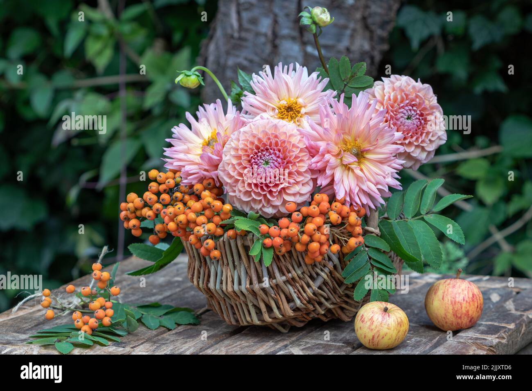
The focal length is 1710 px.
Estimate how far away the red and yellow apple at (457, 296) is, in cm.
166.1
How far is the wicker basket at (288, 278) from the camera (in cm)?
163.1
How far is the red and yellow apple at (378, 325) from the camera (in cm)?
161.3
